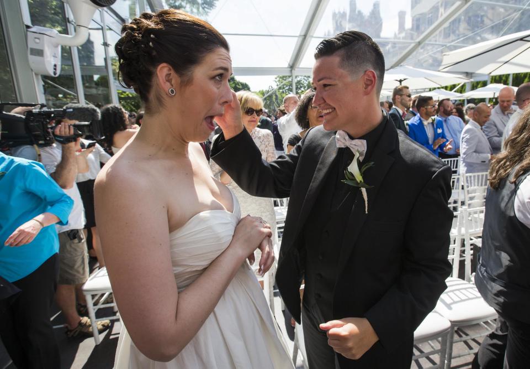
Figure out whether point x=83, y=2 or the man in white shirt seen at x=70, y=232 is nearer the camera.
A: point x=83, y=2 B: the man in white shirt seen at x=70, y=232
B: the man in white shirt seen at x=70, y=232
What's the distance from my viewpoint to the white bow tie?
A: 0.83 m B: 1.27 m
B: 1.27 m
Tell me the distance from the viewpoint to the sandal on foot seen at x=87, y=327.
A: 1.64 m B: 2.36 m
B: 2.36 m
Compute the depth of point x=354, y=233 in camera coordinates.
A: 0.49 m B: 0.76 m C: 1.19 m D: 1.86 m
C: 1.19 m
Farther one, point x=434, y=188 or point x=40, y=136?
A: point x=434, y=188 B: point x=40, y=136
B: point x=40, y=136
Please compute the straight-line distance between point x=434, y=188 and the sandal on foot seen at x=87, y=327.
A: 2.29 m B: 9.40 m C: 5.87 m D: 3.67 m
A: 2.29 m
